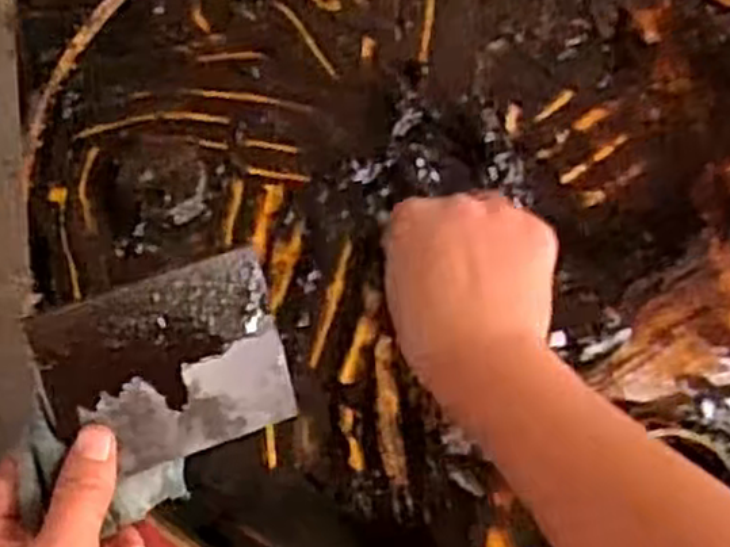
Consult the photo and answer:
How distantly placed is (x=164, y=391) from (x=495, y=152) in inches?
14.22

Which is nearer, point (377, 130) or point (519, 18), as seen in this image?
point (377, 130)

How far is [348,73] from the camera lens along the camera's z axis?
0.712 metres

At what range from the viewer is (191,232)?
0.644m

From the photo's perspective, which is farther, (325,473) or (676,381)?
(676,381)

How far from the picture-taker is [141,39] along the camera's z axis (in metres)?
0.701

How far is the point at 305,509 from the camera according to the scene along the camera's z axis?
0.584m

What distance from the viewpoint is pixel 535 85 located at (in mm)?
735

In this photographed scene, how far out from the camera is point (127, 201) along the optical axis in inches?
24.93

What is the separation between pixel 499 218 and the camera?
51.2cm

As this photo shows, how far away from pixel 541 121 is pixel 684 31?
0.439 ft

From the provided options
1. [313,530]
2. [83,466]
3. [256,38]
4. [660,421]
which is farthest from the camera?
[256,38]

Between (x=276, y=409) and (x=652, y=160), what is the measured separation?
391 mm

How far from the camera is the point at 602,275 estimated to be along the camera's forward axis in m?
0.680

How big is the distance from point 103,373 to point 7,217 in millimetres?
153

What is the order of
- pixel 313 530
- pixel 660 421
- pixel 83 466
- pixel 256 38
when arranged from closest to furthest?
pixel 83 466 → pixel 313 530 → pixel 660 421 → pixel 256 38

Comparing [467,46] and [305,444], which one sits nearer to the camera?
[305,444]

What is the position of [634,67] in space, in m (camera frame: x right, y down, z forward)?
(0.176, -0.137, 0.755)

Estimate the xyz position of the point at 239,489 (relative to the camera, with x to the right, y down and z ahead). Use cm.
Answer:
(-7.2, 12.5, 57.8)

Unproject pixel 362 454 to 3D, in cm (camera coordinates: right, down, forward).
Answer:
(-0.2, 10.7, 60.2)

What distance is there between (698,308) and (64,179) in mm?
405

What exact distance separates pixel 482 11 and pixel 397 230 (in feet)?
1.002

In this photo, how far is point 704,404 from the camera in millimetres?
648
